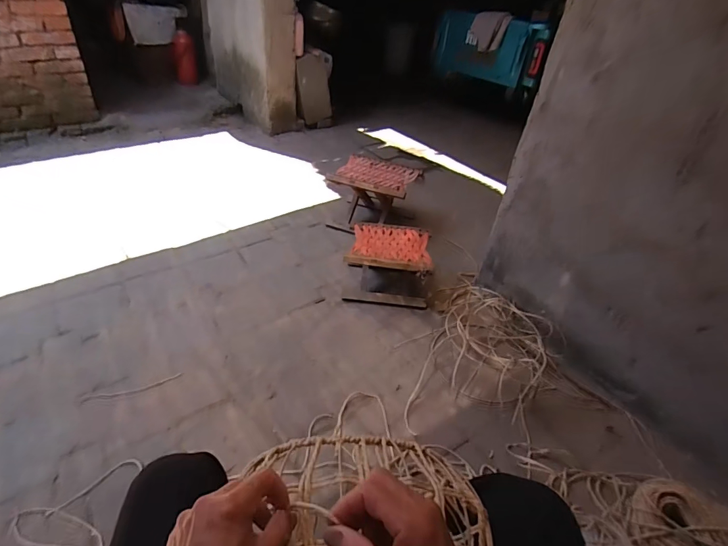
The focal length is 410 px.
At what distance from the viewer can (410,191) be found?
2302 mm

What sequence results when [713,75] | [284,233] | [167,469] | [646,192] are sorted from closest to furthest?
[167,469]
[713,75]
[646,192]
[284,233]

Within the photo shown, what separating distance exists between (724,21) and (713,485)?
3.412ft

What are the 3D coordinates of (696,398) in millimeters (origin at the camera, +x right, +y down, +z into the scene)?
(803, 306, 1065)

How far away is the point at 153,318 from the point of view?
1.266 metres

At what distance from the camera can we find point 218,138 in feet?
8.431

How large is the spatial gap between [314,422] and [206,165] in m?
1.771

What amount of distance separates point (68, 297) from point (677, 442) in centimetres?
183.3

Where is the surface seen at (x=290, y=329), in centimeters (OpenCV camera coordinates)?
(-23.5, 17.8, 127.9)

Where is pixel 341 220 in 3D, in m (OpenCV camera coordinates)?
(-0.105, -0.230, 1.806)

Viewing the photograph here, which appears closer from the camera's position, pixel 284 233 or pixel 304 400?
pixel 304 400

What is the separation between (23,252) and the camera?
1443mm

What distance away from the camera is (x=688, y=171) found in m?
0.903

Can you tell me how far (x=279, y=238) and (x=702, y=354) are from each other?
1361mm

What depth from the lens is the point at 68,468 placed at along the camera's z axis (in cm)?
88.4

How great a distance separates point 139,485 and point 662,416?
1263mm

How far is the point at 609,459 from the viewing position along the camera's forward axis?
1085mm

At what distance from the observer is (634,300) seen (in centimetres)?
108.9

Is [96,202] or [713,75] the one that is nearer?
[713,75]

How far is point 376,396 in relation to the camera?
44.05 inches

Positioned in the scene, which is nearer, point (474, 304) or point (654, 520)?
point (654, 520)

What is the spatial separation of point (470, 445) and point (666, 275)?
0.600m

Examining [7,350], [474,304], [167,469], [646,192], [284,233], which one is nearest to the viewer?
[167,469]
